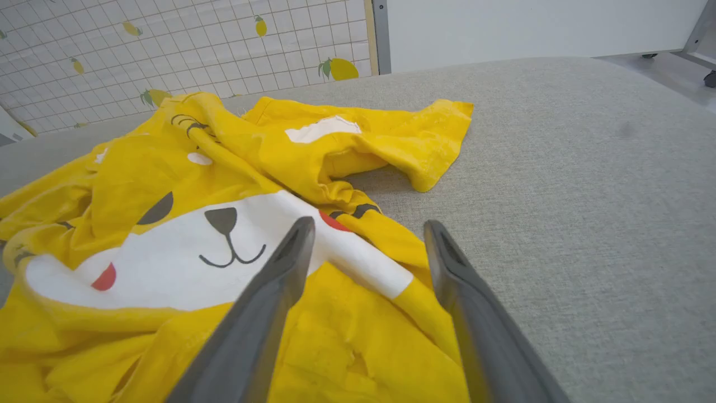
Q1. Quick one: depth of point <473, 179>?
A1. 0.184 m

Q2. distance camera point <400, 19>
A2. 0.891 m

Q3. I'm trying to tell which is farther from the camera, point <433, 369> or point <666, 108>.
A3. point <666, 108>

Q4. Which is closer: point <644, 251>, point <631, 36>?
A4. point <644, 251>

